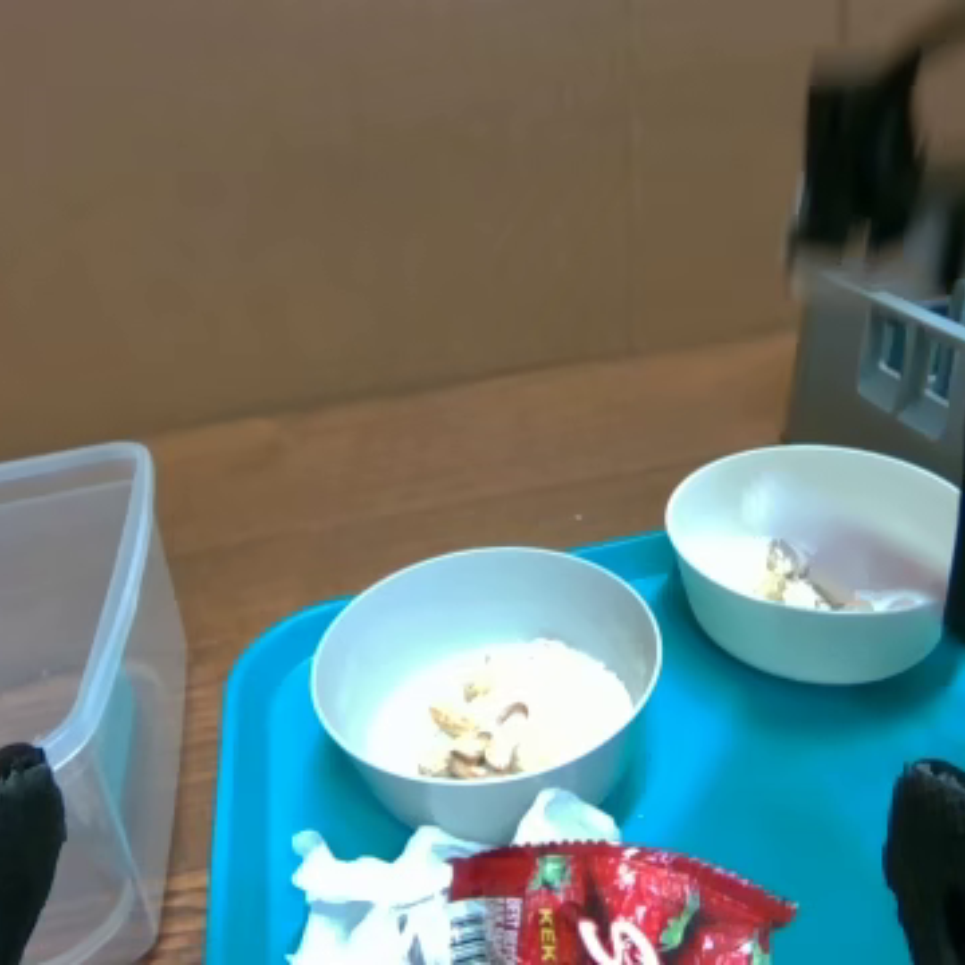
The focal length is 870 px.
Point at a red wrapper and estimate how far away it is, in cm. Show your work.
Position in the image: (556, 902)
Edges: (451, 904), (792, 904)
Size in pixels = 792 - 451 = 341 px
Physical size ~ 7.8 cm
Distance from the camera = focal length * physical size / size in pixels = 870 * 7.8 / 341 = 19.9 cm
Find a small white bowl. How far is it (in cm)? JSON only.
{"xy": [478, 599], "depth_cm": 35.6}
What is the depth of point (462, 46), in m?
0.52
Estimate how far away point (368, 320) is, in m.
0.60
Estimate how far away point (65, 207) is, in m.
0.54
